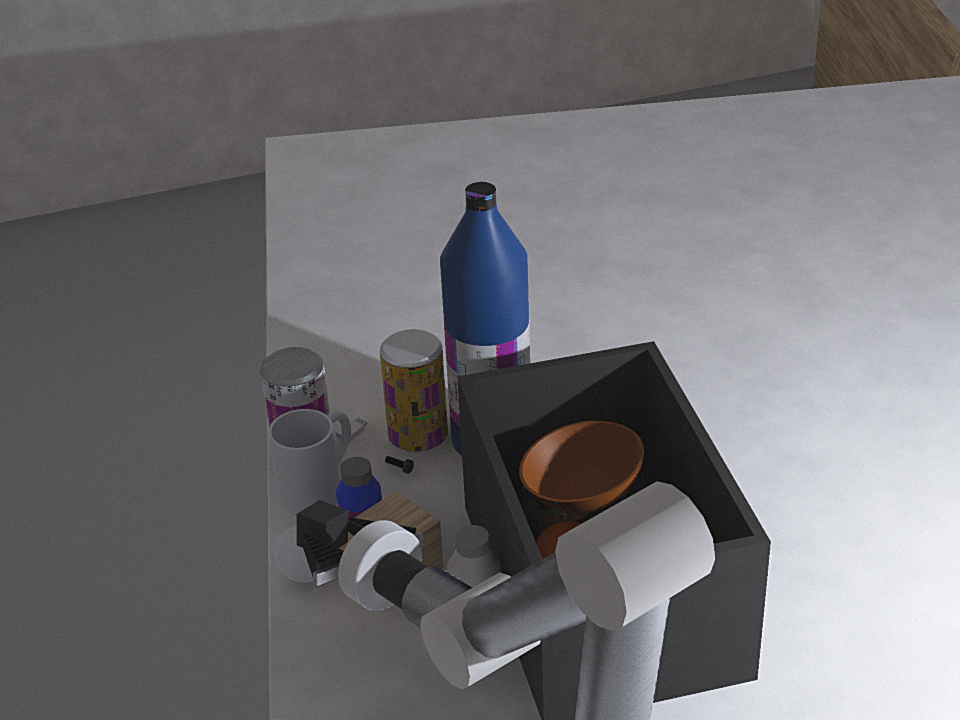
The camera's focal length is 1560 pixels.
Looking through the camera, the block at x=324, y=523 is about 139 cm away.
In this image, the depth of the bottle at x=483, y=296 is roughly 154 cm.
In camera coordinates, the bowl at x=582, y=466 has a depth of 151 cm.
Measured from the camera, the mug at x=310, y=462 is 157 cm away.
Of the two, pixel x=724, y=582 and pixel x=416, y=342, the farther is pixel x=416, y=342.
